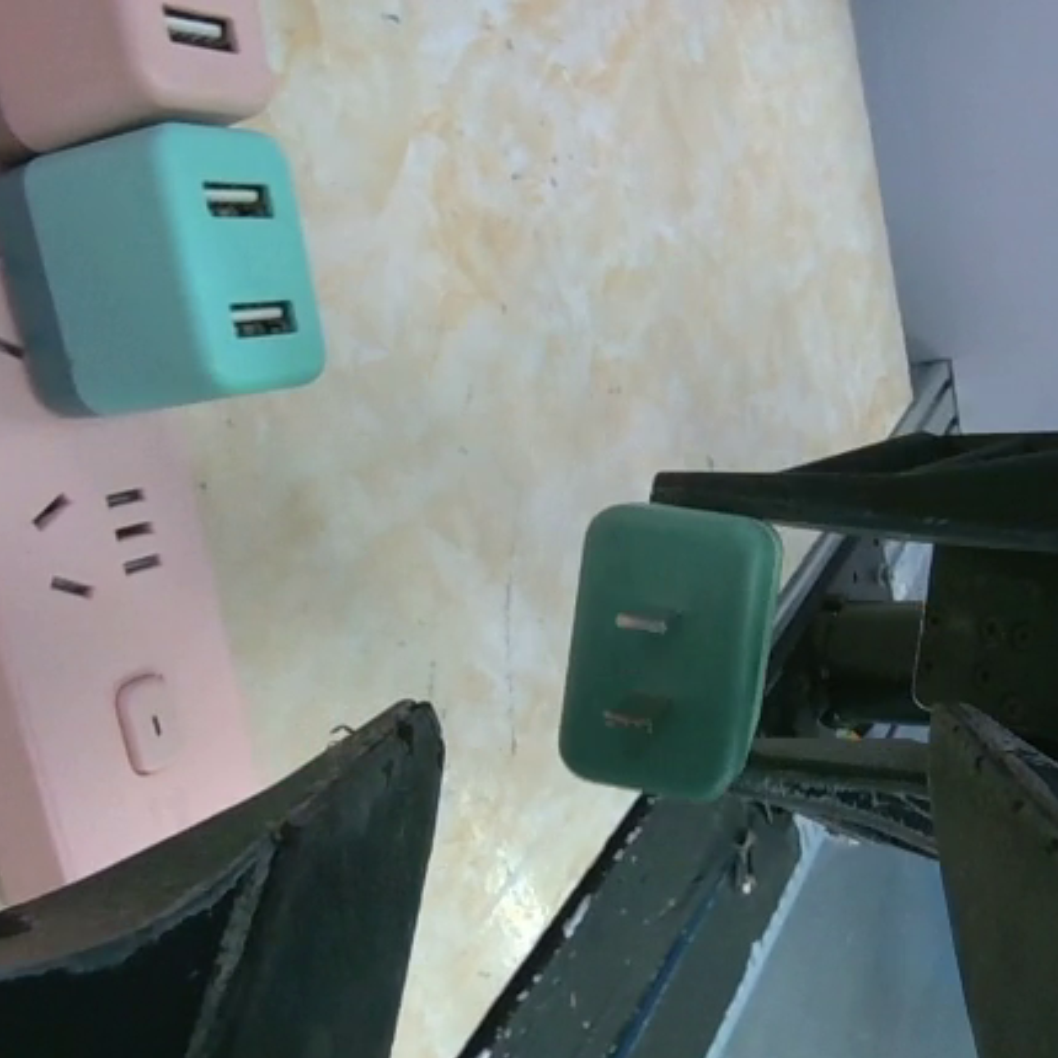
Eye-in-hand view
With the teal plug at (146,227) as the fixed target, is the pink power strip moved down or up in the image?
=> Up
Is the teal plug narrow enough to be grasped by fingers that can open only to 80 millimetres? True or false?
=> True
